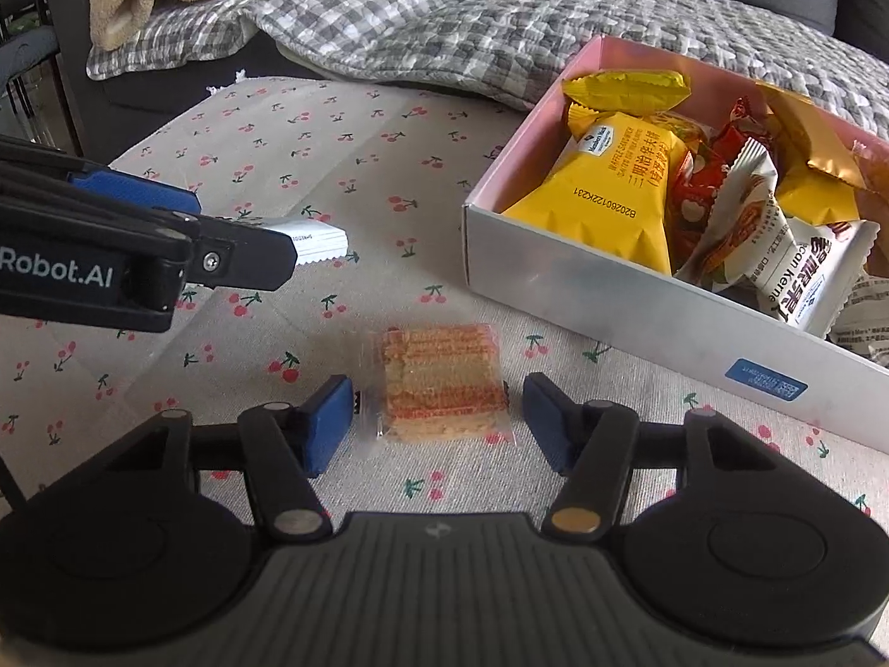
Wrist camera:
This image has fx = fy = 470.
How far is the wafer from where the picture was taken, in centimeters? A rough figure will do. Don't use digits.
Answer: fourteen centimetres
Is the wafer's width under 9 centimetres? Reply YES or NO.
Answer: YES
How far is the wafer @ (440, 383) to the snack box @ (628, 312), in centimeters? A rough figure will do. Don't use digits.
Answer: seven centimetres
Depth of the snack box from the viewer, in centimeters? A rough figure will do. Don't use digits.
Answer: sixteen centimetres
